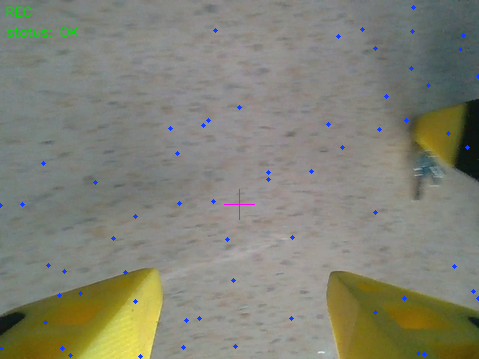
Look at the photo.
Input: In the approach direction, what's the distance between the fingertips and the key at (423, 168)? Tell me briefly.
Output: Around 120 millimetres to go.
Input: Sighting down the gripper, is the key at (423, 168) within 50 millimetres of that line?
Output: no
